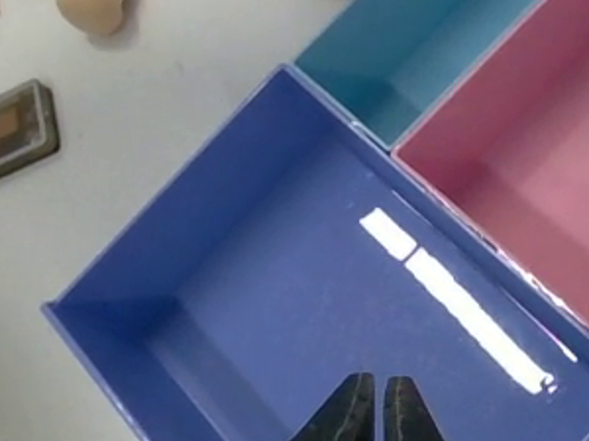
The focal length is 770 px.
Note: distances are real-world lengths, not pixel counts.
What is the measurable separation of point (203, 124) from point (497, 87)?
192mm

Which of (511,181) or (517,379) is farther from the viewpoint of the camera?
(511,181)

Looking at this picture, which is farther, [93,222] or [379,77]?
[93,222]

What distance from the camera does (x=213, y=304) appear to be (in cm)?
43.2

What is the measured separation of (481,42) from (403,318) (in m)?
0.158

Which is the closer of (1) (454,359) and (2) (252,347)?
(1) (454,359)

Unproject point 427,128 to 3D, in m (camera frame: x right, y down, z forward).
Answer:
(0.059, -0.041, 0.344)

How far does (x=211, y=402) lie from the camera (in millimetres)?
413

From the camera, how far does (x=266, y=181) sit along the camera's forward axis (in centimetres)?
42.9

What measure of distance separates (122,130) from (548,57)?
10.41 inches

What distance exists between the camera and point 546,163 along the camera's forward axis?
38.3 cm

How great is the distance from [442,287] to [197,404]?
14.6 cm

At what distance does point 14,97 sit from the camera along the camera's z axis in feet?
1.773

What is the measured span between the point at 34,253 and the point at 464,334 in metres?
0.275

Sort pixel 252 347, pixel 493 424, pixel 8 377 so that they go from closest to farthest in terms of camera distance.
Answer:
pixel 493 424 < pixel 252 347 < pixel 8 377

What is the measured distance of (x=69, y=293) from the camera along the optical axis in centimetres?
38.8

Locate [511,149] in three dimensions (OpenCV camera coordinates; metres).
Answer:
(0.112, -0.037, 0.393)

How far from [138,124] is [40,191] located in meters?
0.076

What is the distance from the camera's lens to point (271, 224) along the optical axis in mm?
435

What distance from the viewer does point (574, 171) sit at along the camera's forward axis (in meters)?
0.376

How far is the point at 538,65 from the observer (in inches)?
14.63

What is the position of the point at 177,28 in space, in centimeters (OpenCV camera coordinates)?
(-7.1, -12.0, 51.5)

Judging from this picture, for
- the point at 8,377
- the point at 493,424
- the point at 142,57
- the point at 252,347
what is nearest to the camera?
the point at 493,424
